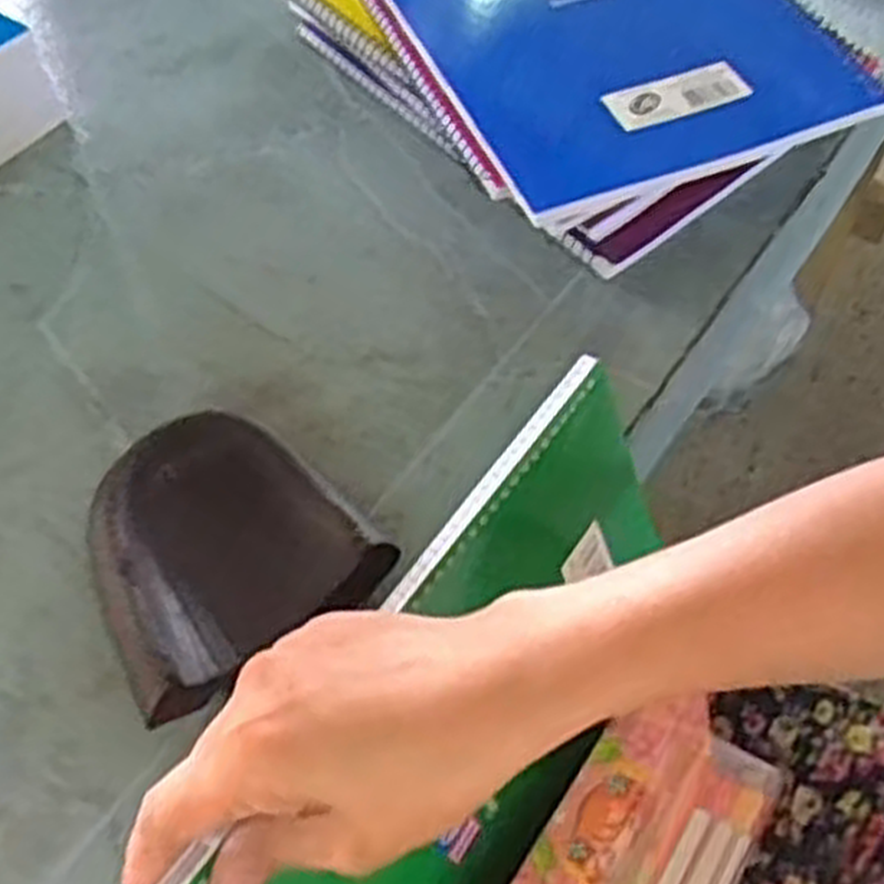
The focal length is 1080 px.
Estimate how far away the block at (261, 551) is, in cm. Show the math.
Edges: (138, 707), (394, 545)
Physical size ~ 11.1 cm
Apparent size = sqrt((394 - 138)**2 + (707 - 545)**2) = 303 px
Distance from the camera = focal length * physical size / apparent size = 1080 * 11.1 / 303 = 39.6 cm
